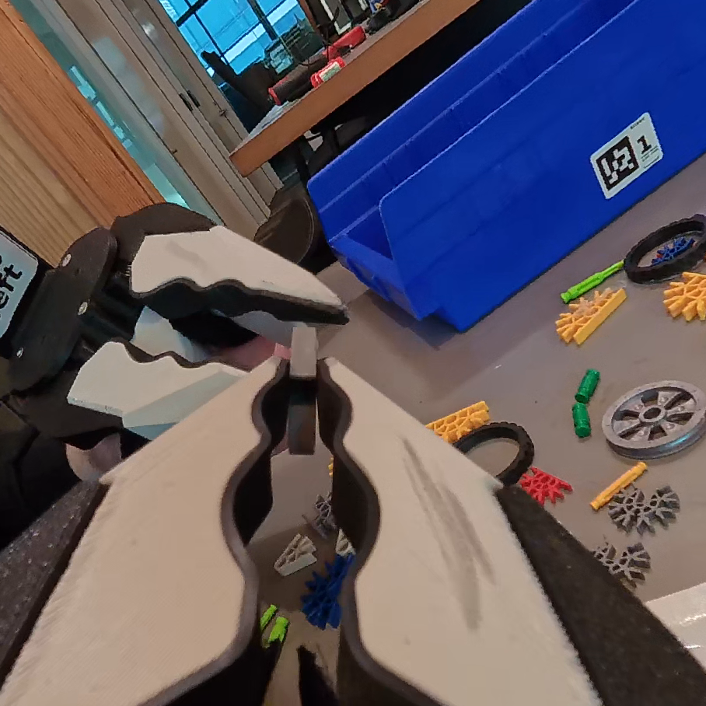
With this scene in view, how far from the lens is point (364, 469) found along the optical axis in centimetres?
9.9

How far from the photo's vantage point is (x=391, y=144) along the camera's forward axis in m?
0.556

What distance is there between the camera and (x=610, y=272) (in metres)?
0.364

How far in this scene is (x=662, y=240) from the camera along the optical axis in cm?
36.1

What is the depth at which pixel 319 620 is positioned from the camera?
26.6 cm

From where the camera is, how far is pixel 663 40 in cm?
37.8

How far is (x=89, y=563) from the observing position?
0.250ft

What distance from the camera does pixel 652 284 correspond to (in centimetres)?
33.8

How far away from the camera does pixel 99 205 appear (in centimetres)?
76.6
